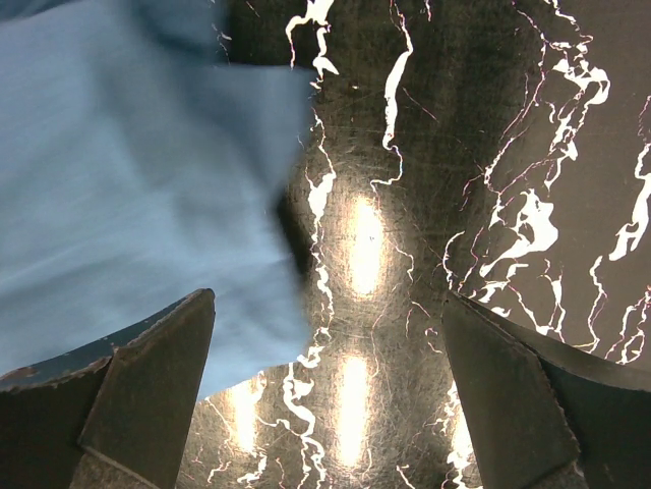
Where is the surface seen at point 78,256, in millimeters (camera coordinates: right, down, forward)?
(-172, 5, 271)

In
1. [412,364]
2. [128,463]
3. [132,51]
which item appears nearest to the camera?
[128,463]

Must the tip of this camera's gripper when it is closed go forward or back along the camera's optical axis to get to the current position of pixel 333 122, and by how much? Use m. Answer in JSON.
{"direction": "forward", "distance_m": 0.065}

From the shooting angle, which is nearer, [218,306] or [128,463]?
[128,463]

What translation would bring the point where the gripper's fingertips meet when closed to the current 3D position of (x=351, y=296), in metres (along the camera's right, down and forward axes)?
(0.016, 0.012, 0.114)

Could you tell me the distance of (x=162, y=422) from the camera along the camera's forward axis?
4.11 inches

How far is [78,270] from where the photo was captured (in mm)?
277

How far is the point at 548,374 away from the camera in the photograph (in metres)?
0.077

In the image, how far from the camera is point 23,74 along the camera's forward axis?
0.215 metres

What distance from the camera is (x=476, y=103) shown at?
0.202 meters

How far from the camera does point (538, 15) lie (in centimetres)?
18.2

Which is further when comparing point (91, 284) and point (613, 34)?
point (91, 284)

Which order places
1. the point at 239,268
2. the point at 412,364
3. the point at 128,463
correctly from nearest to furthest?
the point at 128,463 < the point at 239,268 < the point at 412,364

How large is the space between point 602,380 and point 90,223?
28.1cm

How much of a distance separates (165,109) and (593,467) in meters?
0.234

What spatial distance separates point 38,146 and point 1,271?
0.369 feet

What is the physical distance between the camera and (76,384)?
7.0cm

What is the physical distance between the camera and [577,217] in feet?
0.733

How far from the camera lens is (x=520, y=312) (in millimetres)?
256

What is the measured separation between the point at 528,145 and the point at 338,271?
5.11 inches

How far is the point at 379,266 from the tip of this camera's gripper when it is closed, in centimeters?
10.7

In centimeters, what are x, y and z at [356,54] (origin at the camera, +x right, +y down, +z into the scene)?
(1.3, -9.7, 19.8)

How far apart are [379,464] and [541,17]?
0.334 meters

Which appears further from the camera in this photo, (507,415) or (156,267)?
(156,267)

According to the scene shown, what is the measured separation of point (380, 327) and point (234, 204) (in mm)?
127

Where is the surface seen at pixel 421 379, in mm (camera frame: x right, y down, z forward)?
(67, 95, 290)

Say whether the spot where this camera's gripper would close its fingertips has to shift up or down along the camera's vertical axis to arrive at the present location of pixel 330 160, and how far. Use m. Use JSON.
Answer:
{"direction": "up", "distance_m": 0.069}
